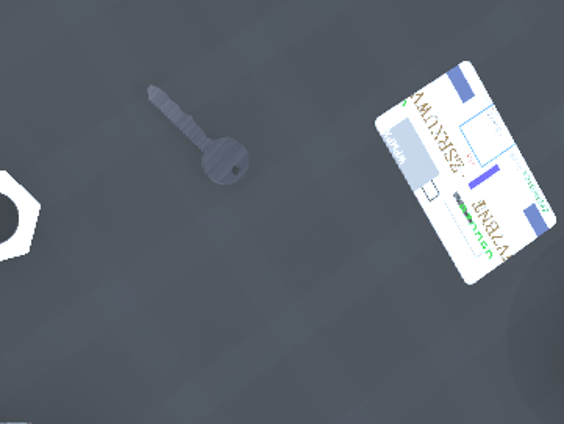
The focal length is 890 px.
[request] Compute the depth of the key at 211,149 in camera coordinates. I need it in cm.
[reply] 36.3 cm
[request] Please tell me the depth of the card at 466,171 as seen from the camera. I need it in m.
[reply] 0.403 m
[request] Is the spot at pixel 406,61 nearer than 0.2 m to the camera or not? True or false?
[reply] false
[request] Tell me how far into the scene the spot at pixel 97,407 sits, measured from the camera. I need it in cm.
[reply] 35.2 cm
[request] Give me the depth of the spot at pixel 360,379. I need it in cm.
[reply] 38.7 cm
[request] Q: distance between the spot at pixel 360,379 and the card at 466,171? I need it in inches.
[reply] 4.1 in
